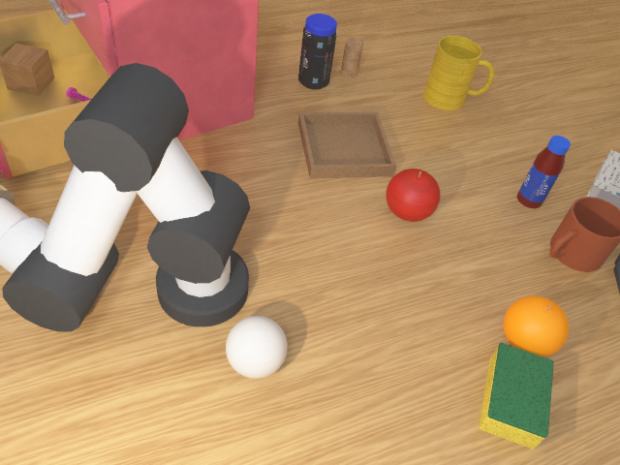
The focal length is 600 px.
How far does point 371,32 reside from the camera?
1.307m

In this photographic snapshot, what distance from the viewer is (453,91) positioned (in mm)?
1114

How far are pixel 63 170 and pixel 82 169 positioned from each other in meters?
0.353

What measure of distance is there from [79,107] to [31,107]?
0.594 ft

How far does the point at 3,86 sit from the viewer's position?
1.033 meters

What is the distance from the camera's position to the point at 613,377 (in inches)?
31.20

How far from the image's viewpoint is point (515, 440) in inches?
28.00

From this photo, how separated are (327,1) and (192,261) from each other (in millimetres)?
908

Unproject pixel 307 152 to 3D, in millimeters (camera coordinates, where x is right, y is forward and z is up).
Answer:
(-4, 991, 132)

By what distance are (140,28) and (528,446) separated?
0.735 meters

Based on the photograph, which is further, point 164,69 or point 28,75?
point 28,75

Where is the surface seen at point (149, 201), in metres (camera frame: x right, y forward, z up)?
(-0.174, 0.653, 0.033)

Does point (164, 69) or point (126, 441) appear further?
point (164, 69)

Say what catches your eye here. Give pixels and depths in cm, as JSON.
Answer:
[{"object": "sponge", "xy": [517, 396], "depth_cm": 71.3}, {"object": "bottle", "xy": [543, 172], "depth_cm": 93.6}, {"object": "ball", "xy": [256, 347], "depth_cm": 68.7}, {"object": "mug", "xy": [454, 73], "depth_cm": 108.6}]

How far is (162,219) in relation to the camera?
670mm

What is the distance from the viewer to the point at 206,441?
0.679 meters

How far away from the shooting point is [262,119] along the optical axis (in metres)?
1.069

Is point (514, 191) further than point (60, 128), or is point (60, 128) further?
point (514, 191)
